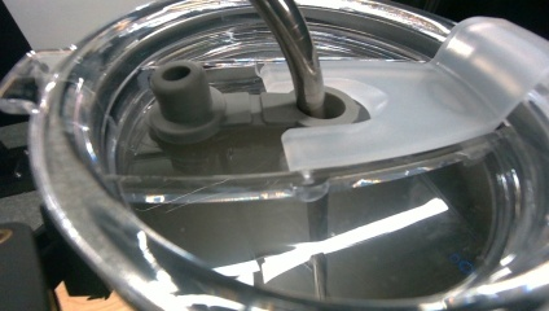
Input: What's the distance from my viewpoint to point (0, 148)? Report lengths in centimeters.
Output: about 110.9 centimeters
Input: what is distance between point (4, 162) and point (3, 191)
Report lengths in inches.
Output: about 5.6 inches
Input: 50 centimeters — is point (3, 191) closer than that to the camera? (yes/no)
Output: no
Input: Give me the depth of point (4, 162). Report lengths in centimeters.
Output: about 112.8 centimeters
